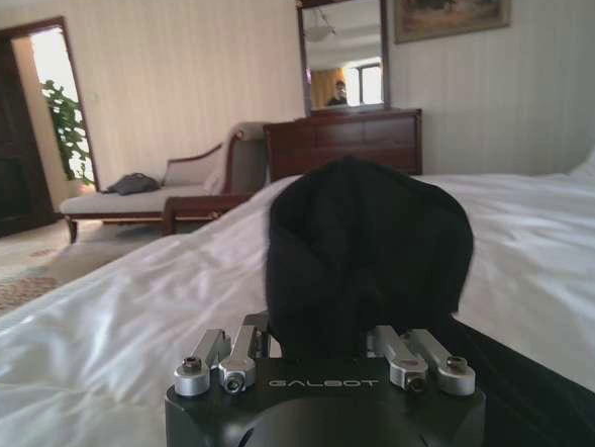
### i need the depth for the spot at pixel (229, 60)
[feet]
11.5 ft

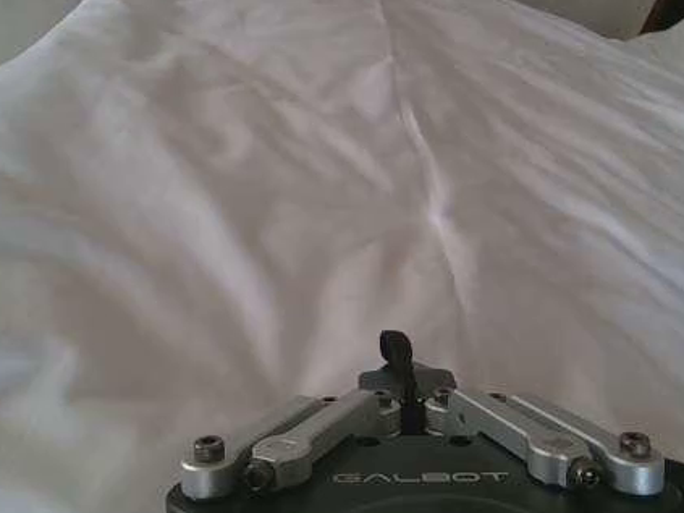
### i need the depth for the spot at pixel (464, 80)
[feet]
2.2 ft

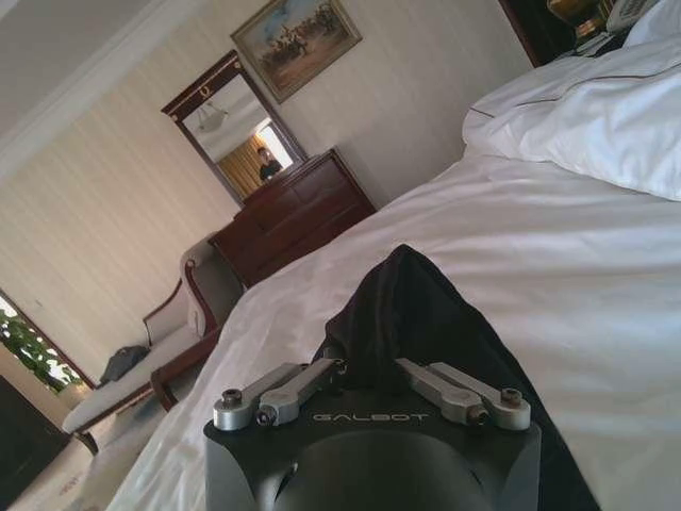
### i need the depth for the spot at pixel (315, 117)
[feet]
10.8 ft

